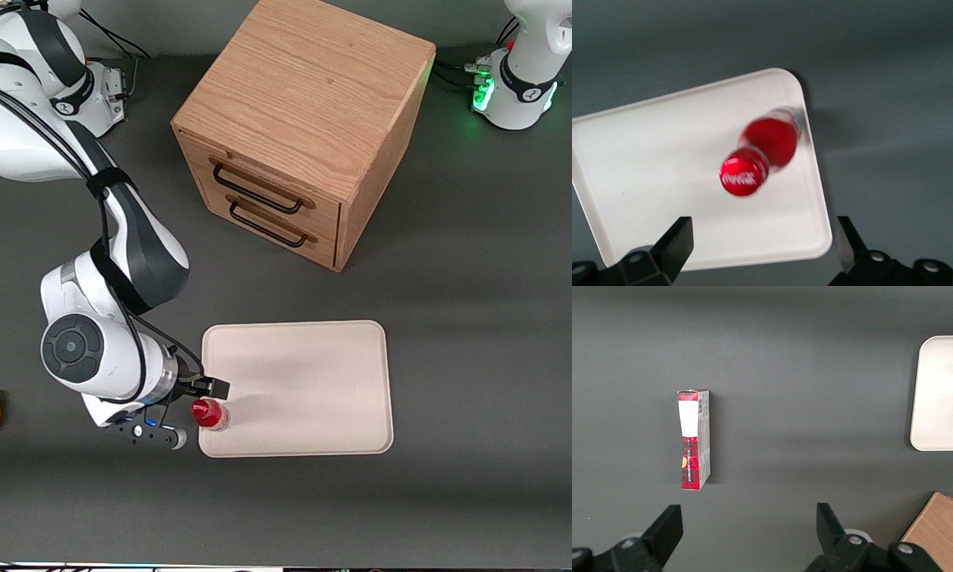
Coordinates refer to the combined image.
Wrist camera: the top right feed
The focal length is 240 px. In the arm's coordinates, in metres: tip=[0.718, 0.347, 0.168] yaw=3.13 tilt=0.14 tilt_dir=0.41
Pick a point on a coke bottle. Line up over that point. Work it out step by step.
Coke bottle: pixel (761, 153)
Where the gripper would land: (786, 153)
Offset right in the picture ≈ 0.000 m
Offset up in the picture ≈ 0.042 m
Picture right, in the arm's axes = (cos(yaw), sin(yaw)) = (cos(3.13), sin(3.13)) = (-1.000, 0.012)
Picture up, in the arm's axes = (-sin(yaw), cos(yaw)) = (-0.012, -1.000)
Move = offset right · picture right + offset up · picture up = 0.000 · (-1.000, 0.012) + 0.042 · (-0.012, -1.000) = (-0.001, -0.042) m
Goal = tip + move = (0.718, 0.347) + (-0.001, -0.042) = (0.717, 0.305) m
Length of the move = √((-0.001)² + (-0.042)²) = 0.042 m
Lined up to begin with (within 0.02 m)? 0.042 ≥ 0.02, so no
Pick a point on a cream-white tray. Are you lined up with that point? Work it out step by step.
Cream-white tray: pixel (654, 175)
Where the gripper would land: (786, 153)
Offset right in the picture ≈ -0.198 m
Offset up in the picture ≈ -0.035 m
Picture right, in the arm's axes = (cos(yaw), sin(yaw)) = (cos(3.13), sin(3.13)) = (-1.000, 0.012)
Picture up, in the arm's axes = (-sin(yaw), cos(yaw)) = (-0.012, -1.000)
Move = offset right · picture right + offset up · picture up = -0.198 · (-1.000, 0.012) + (-0.035) · (-0.012, -1.000) = (0.198, 0.033) m
Goal = tip + move = (0.718, 0.347) + (0.198, 0.033) = (0.916, 0.380) m
Length of the move = √(0.198² + 0.033²) = 0.201 m
Lined up (within 0.02 m)? 0.201 ≥ 0.02, so no
